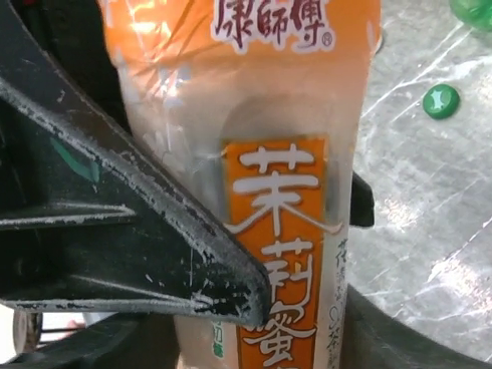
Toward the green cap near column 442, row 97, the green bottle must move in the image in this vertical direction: down.
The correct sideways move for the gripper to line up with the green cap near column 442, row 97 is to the right.
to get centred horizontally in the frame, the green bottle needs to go left.
